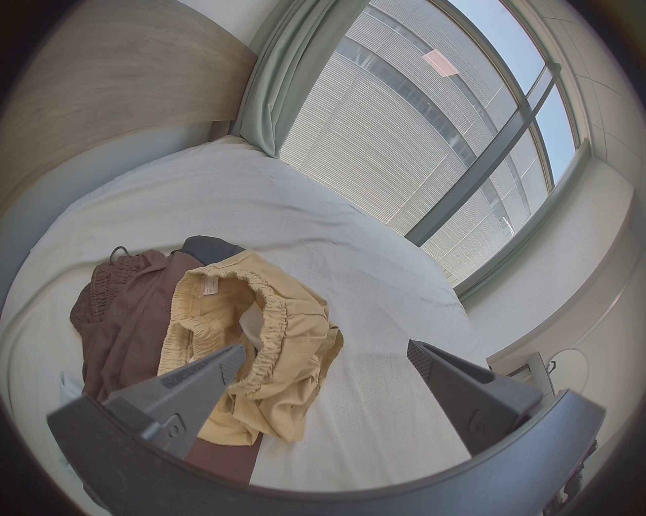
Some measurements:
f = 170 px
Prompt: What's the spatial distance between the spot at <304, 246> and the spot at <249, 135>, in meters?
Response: It's about 0.771 meters.

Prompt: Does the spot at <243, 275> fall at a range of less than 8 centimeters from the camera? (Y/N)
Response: N

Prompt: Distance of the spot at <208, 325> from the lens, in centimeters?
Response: Roughly 16.9 centimeters from the viewpoint.

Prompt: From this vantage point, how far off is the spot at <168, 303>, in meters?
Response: I'd say 0.175 meters.

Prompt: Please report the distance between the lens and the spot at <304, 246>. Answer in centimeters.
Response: The depth is 50.4 centimeters.

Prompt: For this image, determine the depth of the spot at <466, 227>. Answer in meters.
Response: Estimated at 1.300 meters.

